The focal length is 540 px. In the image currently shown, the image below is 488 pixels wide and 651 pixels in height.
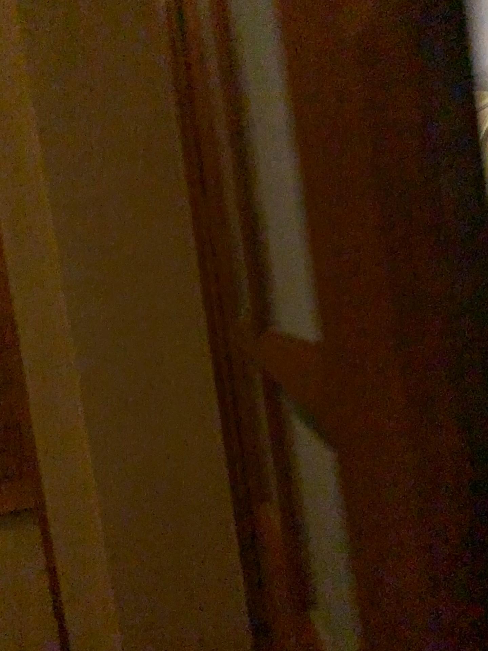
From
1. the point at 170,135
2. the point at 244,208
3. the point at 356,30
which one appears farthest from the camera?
the point at 170,135

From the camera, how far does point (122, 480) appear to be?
138 cm

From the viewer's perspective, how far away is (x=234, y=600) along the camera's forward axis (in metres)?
1.41

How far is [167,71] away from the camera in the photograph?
3.91 ft

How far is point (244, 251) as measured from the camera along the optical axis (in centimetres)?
93

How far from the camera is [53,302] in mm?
1444

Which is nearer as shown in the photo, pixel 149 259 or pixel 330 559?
pixel 330 559

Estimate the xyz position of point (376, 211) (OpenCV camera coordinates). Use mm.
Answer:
(58, -47, 238)

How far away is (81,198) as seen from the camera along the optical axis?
4.37 ft

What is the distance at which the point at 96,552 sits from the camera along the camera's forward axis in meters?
1.48

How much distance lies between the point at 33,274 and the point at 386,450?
1.41m

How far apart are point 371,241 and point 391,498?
0.11 meters

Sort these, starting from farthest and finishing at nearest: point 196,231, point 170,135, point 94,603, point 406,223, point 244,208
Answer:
point 94,603, point 170,135, point 196,231, point 244,208, point 406,223

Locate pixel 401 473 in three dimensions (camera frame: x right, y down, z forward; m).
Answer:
(0.07, 0.06, 0.23)

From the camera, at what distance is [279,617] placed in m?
1.25

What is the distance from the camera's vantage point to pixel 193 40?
1030mm

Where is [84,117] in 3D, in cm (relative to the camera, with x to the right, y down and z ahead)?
(-39, -49, 133)

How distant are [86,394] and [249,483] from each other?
1.69 feet

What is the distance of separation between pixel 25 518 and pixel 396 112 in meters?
1.94

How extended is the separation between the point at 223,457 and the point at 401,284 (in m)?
1.03

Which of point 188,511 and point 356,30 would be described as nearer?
point 356,30

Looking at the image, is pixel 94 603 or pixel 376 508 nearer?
pixel 376 508

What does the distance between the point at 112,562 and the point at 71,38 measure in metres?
1.31
